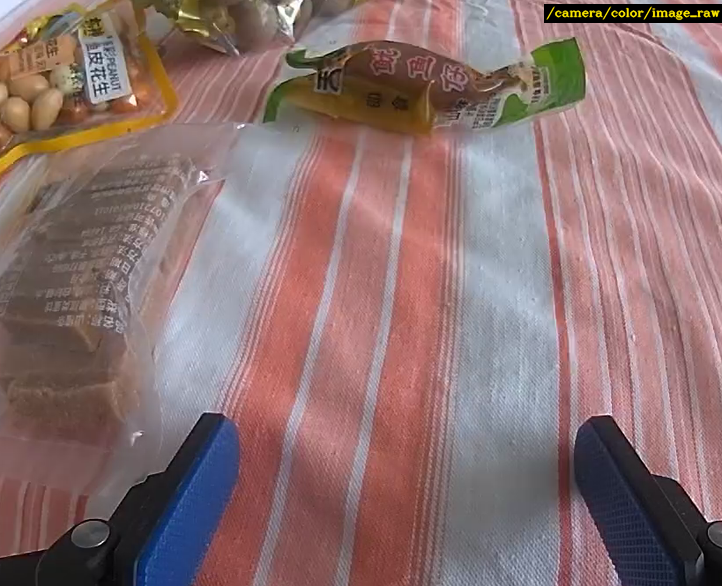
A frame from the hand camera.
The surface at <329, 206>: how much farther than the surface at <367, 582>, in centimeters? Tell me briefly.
About 6.4 cm.

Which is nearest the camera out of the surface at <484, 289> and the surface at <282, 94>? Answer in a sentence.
The closer one is the surface at <484, 289>.

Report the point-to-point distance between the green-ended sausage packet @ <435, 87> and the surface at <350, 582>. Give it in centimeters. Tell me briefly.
roughly 14.9 cm

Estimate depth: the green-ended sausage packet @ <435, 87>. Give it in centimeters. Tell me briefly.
Around 17.2 cm.

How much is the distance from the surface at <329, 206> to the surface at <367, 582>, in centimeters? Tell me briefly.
Looks like 10.5 cm.

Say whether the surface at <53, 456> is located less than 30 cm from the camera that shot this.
yes

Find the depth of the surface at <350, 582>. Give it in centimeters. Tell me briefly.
Roughly 9.7 cm.

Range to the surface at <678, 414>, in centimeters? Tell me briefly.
About 11.2 cm from the camera.

